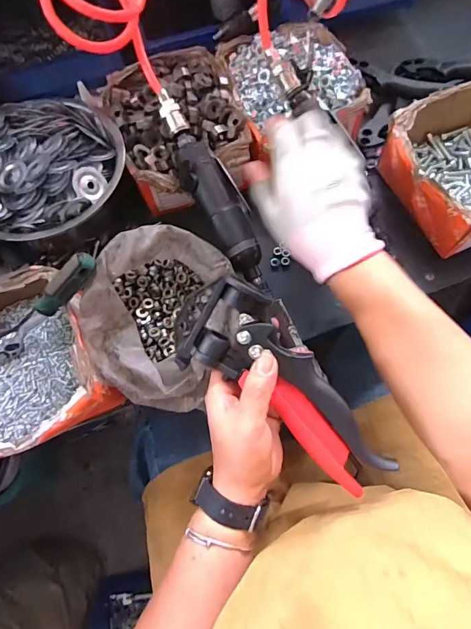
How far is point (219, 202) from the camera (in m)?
0.389
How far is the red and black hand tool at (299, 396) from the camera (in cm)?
31.5
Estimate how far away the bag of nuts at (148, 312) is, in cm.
36.4
